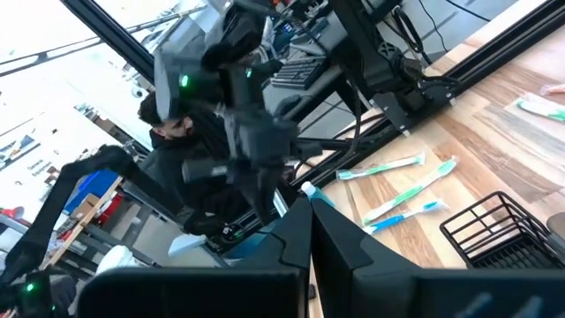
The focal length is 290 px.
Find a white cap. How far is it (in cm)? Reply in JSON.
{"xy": [306, 186], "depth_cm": 59.6}
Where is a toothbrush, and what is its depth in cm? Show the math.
Position in the image: (446, 168)
Edge pixels: (363, 222), (457, 160)
Size in the image = √((457 - 363)² + (222 - 160)²) = 113 px
True size ≈ 19.2 cm
Depth = focal length × true size / size in the image = 290 × 19.2 / 113 = 49.3 cm
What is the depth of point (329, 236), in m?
0.075
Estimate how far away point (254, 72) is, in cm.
36.5
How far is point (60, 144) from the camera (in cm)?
368.1
